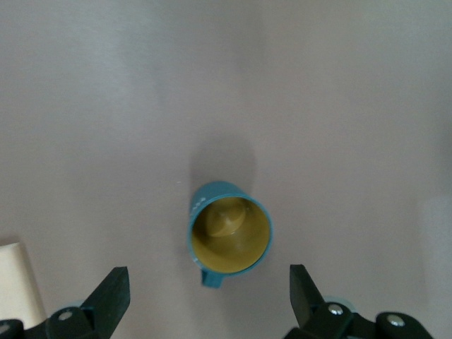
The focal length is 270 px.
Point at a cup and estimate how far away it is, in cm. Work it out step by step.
Pixel: (229, 225)
Edges: (209, 183), (244, 272)
Size in pixels = sqrt((244 - 209)^2 + (272 - 183)^2) = 96 px
True size ≈ 10.7 cm
Distance from the camera = focal length * true size / size in pixels = 270 * 10.7 / 96 = 30.1 cm
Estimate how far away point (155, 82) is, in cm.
31.3
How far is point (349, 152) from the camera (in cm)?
36.0
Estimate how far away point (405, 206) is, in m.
0.38
